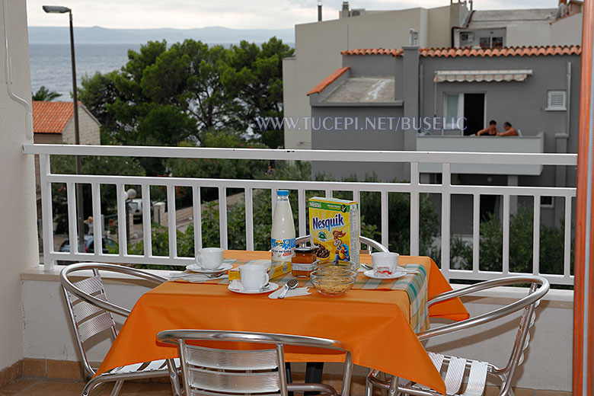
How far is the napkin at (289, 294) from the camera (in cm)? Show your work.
Opposite edges: (268, 295), (310, 291)
Real span ~ 11.4 cm
Span in pixels = sqrt((310 - 268)**2 + (295 - 291)**2) = 42 px
Focal length ~ 680 px
Depth = focal length * real span / span in pixels = 680 * 11.4 / 42 = 184.6 cm
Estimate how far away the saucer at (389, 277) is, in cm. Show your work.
Opposite edges: (363, 274), (407, 274)
Real span ~ 12.8 cm
Span in pixels = 407 - 363 = 44 px
Depth = focal length * real span / span in pixels = 680 * 12.8 / 44 = 197.8 cm
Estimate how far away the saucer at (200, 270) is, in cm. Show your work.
Opposite edges: (185, 269), (232, 267)
Real span ~ 14.3 cm
Span in pixels = sqrt((232 - 185)**2 + (269 - 267)**2) = 47 px
Depth = focal length * real span / span in pixels = 680 * 14.3 / 47 = 206.9 cm
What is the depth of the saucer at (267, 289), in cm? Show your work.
Opposite edges: (227, 285), (278, 288)
Real span ~ 14.0 cm
Span in pixels = sqrt((278 - 227)**2 + (288 - 285)**2) = 51 px
Depth = focal length * real span / span in pixels = 680 * 14.0 / 51 = 186.7 cm
